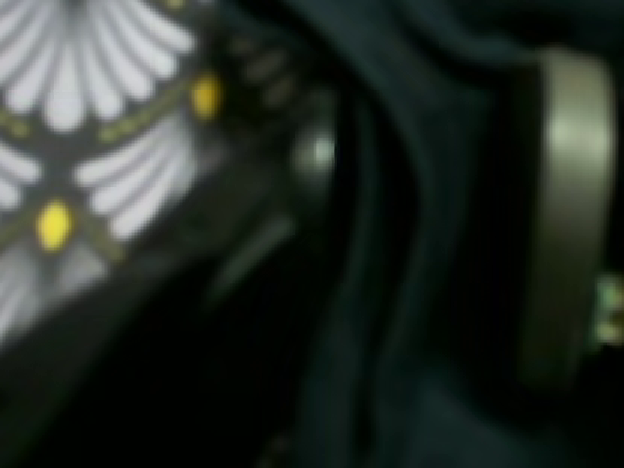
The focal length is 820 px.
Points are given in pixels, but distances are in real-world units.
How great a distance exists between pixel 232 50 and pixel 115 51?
1.6 centimetres

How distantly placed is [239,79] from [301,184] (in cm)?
2.8

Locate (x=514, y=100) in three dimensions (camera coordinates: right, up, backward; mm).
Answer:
(25, 17, -99)

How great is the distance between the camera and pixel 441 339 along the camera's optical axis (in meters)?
0.113

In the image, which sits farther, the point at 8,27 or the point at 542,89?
the point at 8,27

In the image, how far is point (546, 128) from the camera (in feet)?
0.292

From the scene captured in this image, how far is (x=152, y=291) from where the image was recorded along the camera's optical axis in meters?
0.081

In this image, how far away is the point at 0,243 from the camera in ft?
0.405

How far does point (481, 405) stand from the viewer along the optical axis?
0.112 meters

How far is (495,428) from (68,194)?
0.223ft

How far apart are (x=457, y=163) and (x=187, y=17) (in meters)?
0.044

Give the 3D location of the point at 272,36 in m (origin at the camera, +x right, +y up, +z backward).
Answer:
(-0.005, 0.027, -0.112)

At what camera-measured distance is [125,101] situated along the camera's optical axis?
0.396 ft

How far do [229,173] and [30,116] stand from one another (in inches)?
1.48

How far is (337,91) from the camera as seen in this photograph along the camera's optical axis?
0.354 feet

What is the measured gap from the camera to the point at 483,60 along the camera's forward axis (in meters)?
0.106

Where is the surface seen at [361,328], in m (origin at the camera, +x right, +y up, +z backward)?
(0.007, -0.013, -0.113)

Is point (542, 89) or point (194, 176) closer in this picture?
point (542, 89)

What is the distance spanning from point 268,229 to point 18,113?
0.161ft

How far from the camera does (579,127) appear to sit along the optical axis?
0.089 metres
